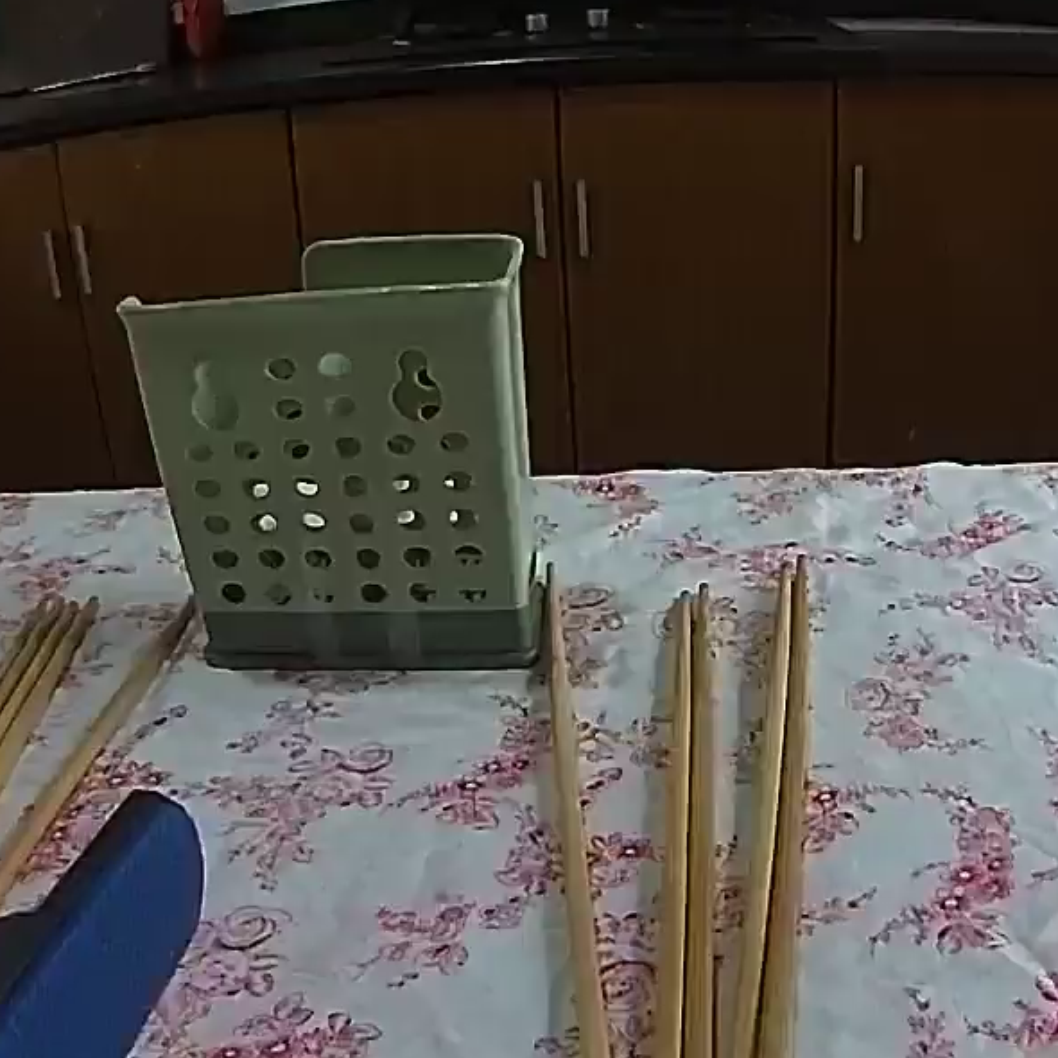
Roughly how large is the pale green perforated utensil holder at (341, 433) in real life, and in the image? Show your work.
Physical size ≈ 15.0 cm
Opposite edges: (319, 244), (341, 665)
Apparent size = √((341 - 319)² + (665 - 244)²) = 422 px
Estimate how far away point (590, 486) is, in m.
0.508
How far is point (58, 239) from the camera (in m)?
1.435
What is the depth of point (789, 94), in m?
1.397
